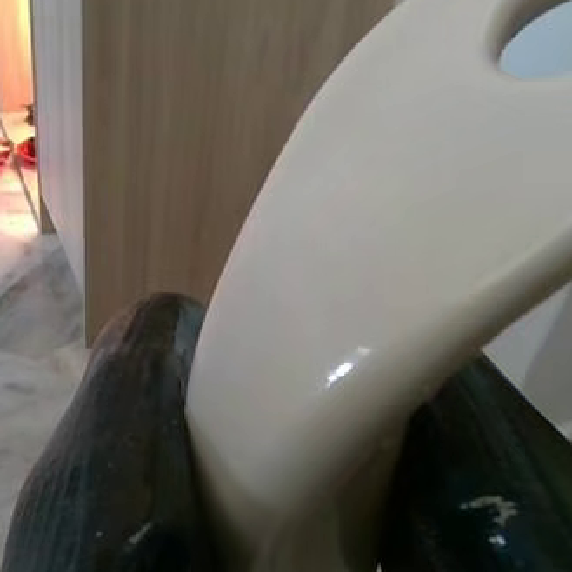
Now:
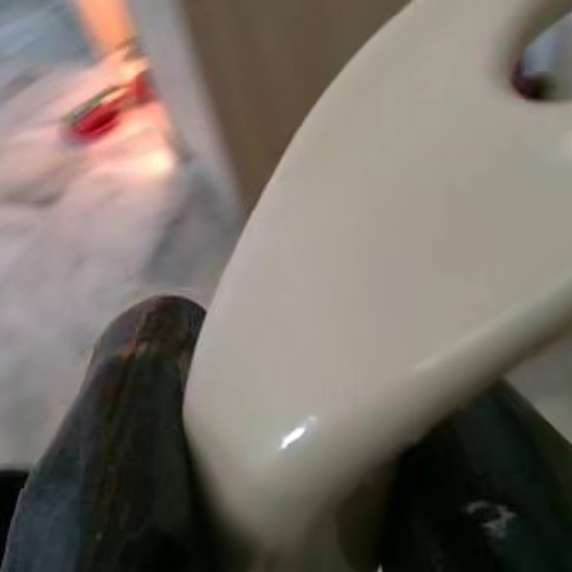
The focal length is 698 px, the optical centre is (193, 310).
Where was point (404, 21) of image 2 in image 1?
moved
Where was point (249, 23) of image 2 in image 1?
[147, 122]
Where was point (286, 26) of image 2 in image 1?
[179, 138]
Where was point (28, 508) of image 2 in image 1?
on the gripper
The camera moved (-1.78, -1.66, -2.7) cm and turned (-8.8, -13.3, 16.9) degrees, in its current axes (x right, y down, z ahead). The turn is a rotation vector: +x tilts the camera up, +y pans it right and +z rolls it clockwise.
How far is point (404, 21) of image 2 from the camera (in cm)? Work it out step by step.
Same point in image 1: it moved, so can't triangulate
Depth ~ 6.9 cm
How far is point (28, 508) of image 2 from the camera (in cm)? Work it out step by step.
Same point in image 1: it moves with the camera, so can't triangulate
Depth ~ 6.1 cm
